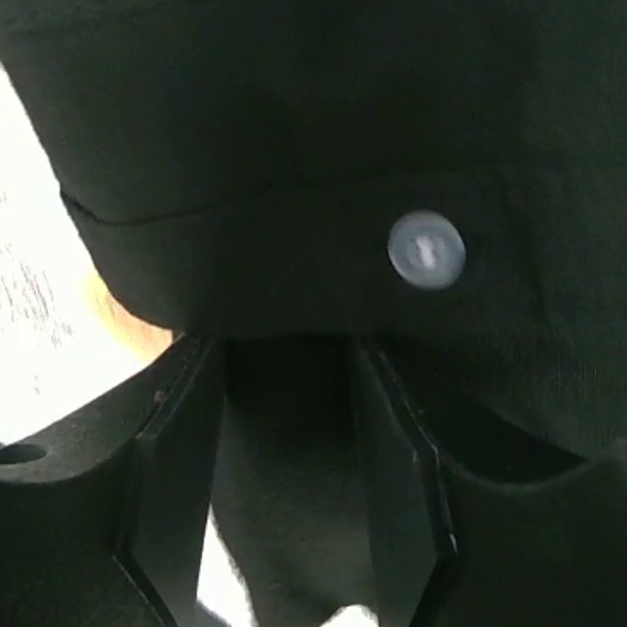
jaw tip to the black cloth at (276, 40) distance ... 6.2 cm
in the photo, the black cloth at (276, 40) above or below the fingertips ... above
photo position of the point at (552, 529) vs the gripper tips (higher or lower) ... lower
